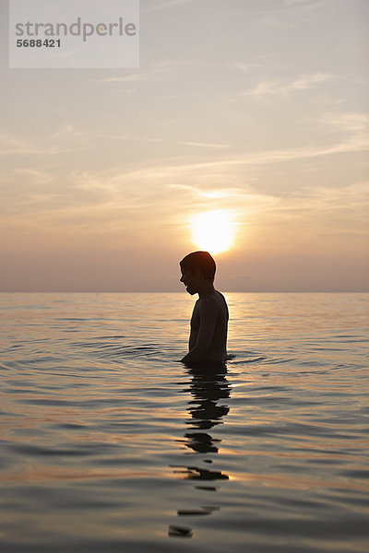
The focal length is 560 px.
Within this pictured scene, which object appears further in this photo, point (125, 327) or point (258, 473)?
point (125, 327)

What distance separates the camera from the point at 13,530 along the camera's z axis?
3.05 meters

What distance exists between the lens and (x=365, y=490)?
3717mm

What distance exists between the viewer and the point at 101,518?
323cm

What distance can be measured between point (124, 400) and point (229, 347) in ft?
22.0

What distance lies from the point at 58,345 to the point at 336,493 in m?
10.3

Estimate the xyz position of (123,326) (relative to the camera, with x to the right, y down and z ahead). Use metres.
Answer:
(-2.18, 1.78, 19.89)

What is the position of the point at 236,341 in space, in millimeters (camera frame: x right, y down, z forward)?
(1389, 1733, 14938)

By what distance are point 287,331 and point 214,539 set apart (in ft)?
51.7

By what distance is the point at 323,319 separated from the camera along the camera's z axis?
25.0 meters

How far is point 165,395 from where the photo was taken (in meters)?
6.98

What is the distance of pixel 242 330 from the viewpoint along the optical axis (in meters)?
19.2

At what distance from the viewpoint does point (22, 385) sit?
25.4 feet

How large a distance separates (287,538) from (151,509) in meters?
0.83

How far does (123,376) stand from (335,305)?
122 ft

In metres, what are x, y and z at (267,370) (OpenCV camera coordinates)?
(1.37, 1.55, 9.20)

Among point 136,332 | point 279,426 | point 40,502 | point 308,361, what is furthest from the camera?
point 136,332

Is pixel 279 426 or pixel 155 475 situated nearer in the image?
pixel 155 475

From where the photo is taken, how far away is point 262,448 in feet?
15.4

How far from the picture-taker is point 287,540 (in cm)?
296

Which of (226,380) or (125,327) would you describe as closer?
(226,380)

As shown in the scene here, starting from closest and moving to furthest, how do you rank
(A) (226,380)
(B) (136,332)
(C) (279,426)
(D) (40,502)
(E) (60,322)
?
(D) (40,502) < (C) (279,426) < (A) (226,380) < (B) (136,332) < (E) (60,322)

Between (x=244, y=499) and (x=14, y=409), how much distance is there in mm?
3580
